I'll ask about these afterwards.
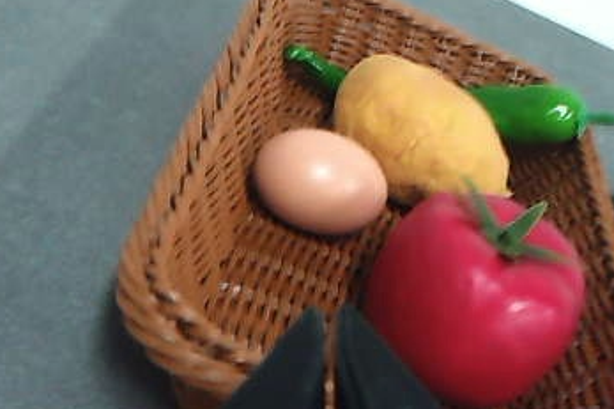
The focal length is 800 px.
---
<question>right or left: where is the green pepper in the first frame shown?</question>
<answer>Right</answer>
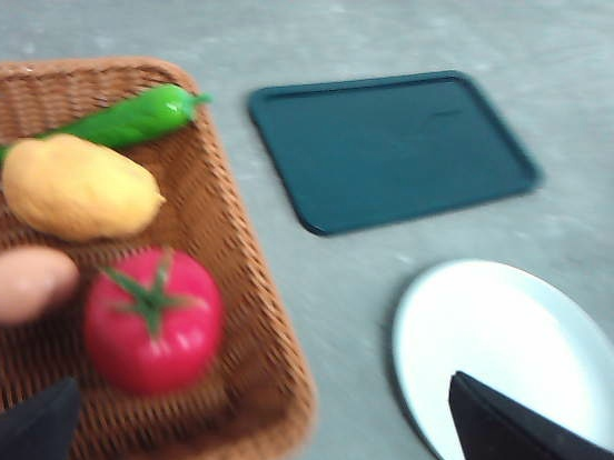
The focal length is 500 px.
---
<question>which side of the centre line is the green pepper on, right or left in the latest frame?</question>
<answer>Left</answer>
